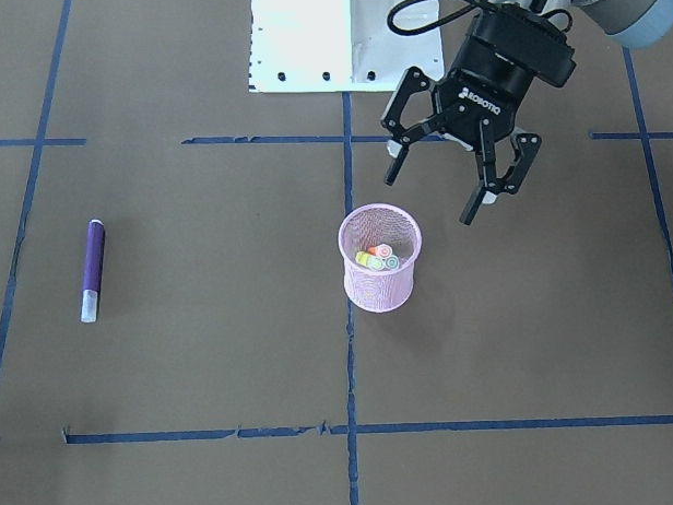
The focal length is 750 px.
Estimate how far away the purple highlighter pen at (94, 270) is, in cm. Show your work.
Physical size ≈ 12.8 cm
Endpoints: (91, 321), (97, 219)
Size in pixels = √((97 - 91)² + (321 - 219)²) = 102 px
Distance = focal length · physical size / size in pixels = 750 · 12.8 / 102 = 94.1 cm
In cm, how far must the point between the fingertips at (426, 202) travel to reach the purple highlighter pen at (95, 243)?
43.7
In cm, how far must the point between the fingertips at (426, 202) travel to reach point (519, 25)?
18.3
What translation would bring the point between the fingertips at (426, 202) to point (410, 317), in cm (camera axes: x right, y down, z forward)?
-1.4, 10.4, 17.5
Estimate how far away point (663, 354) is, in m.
0.886
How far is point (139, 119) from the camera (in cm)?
99.3
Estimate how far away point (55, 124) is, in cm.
97.8
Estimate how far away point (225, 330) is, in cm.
87.8
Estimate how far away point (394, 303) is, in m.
0.890
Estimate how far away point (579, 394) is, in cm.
86.4
